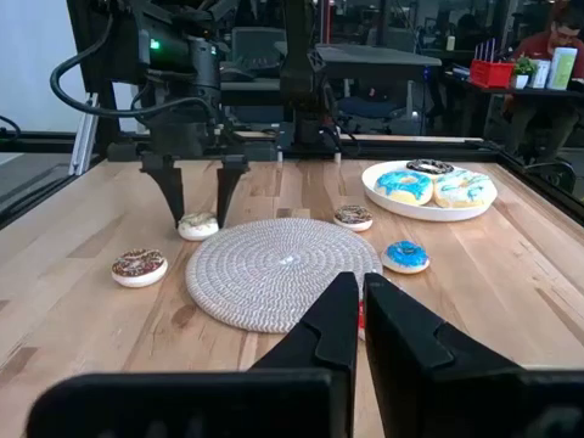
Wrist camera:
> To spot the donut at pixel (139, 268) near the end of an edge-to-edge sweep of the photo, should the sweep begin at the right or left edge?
Right.
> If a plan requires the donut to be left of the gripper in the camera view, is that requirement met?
Yes.
